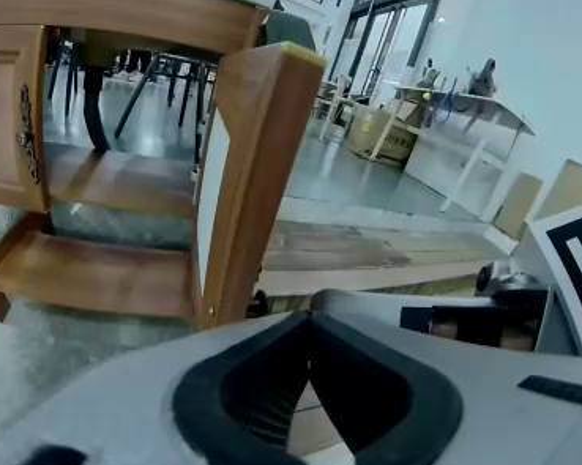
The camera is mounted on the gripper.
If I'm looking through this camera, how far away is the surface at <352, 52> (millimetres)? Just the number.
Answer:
3805
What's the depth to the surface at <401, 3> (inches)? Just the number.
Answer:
98.6
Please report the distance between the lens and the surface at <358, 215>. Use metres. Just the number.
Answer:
1.000
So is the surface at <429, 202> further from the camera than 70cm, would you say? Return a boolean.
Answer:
True
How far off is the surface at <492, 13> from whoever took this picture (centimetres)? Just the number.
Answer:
119.6
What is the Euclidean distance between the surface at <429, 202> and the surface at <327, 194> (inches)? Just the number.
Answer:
35.2
